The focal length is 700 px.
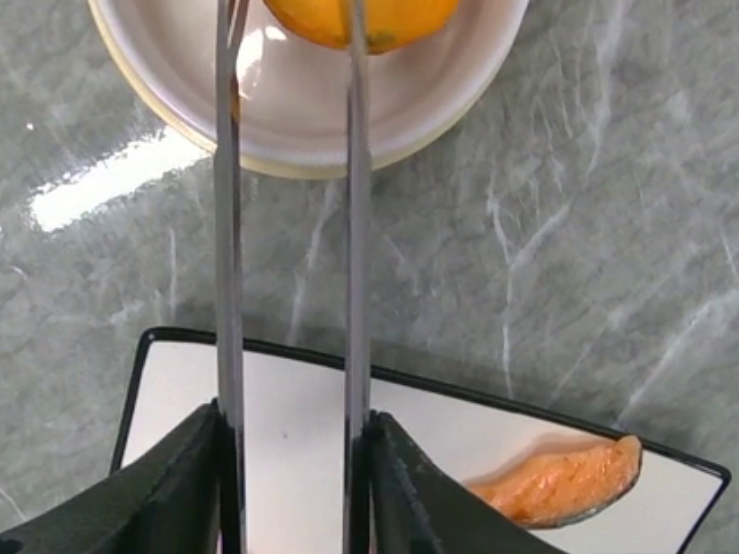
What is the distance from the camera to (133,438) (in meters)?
0.23

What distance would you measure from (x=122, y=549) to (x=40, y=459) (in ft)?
0.66

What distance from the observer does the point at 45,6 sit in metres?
0.22

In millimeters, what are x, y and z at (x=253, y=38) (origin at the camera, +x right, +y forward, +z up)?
(-35, 218, 72)

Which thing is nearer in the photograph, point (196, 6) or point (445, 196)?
point (196, 6)

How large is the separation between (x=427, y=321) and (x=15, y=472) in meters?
0.16

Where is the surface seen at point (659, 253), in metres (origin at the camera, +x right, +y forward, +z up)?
(0.104, 0.261, 0.008)

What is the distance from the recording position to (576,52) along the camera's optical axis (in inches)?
9.54

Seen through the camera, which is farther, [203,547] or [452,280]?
[452,280]

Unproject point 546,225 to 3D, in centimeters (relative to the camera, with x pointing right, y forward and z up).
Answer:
(6.2, 25.3, 1.8)

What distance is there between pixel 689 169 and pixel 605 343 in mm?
67

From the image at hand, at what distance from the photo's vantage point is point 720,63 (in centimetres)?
24.9

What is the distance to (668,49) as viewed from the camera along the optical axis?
246 mm

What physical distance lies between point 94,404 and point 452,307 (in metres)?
0.13

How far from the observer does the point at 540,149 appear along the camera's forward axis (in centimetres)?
24.7

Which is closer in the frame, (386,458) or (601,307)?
(386,458)

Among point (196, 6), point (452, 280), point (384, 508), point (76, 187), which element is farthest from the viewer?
point (452, 280)

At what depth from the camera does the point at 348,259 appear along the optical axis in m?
0.24

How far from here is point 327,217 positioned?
9.56 inches

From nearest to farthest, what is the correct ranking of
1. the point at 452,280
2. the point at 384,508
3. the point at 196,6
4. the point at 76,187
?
the point at 384,508, the point at 196,6, the point at 76,187, the point at 452,280

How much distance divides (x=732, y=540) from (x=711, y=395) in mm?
69

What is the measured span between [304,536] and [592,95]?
7.34 inches

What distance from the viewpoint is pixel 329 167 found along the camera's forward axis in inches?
7.45
